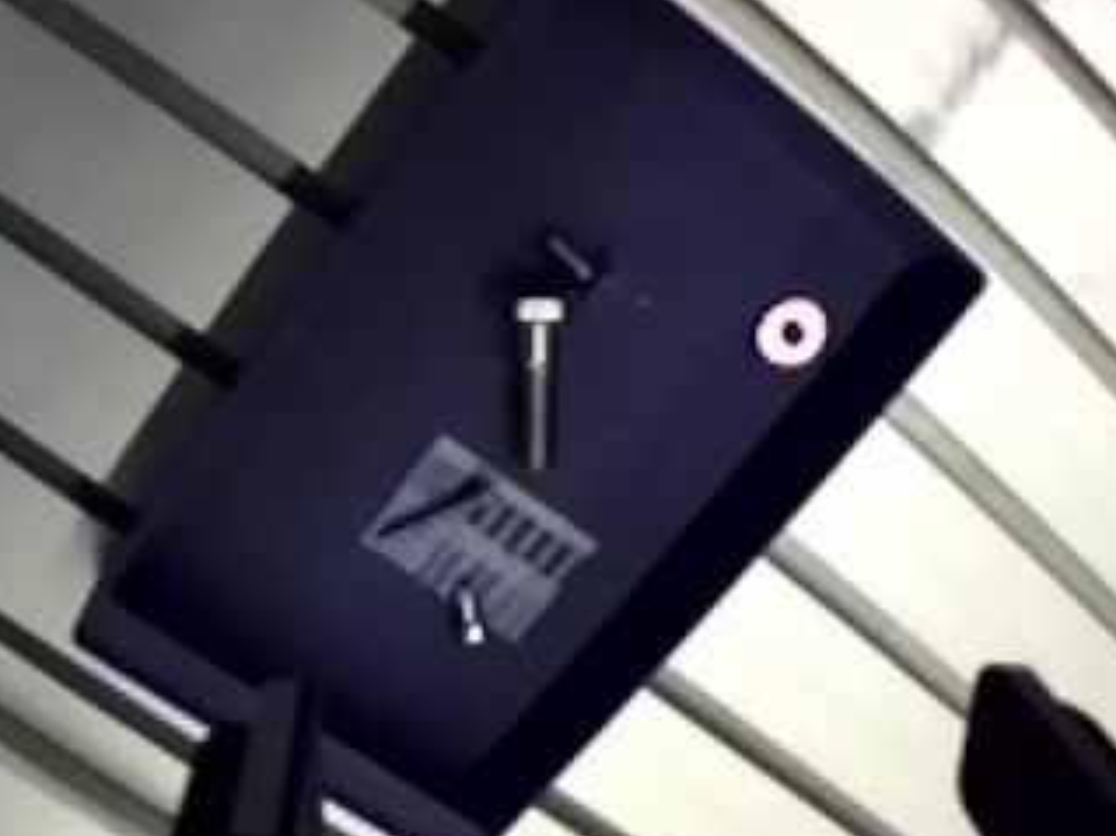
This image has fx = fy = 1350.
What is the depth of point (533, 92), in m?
0.299
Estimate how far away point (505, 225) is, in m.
0.313
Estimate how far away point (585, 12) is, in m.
0.290
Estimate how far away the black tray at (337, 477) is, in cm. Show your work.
Actual size ≈ 12.7 cm
Edge pixels: (318, 277), (735, 578)
Apparent size = √((735 - 318)² + (578 - 277)²) = 514 px
Distance = focal length · actual size / apparent size = 1350 · 12.7 / 514 = 33.4 cm
